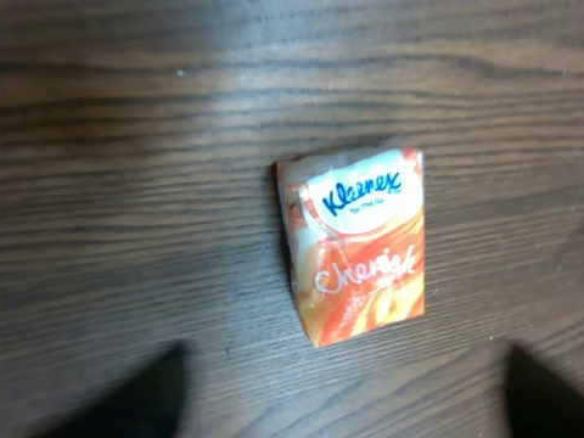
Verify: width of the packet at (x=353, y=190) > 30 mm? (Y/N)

Y

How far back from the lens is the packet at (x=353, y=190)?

Estimated at 135 mm.

